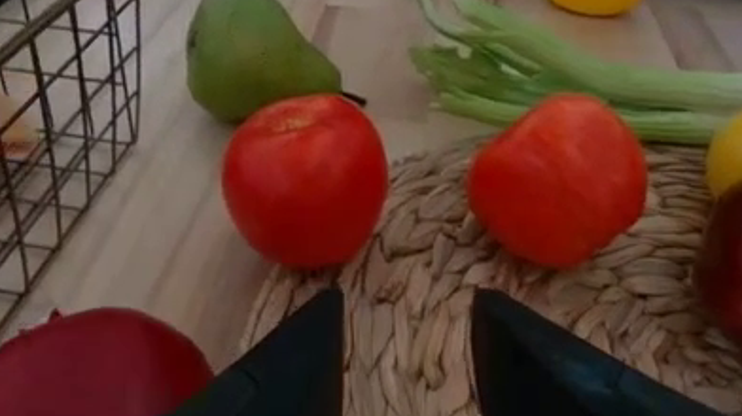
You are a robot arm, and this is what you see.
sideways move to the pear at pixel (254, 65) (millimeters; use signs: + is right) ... -70
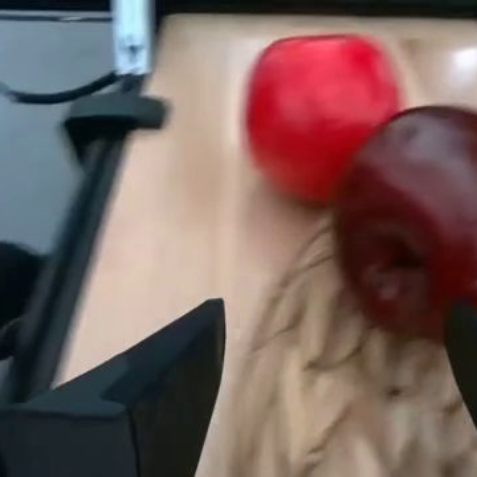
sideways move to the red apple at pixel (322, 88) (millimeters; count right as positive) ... -2
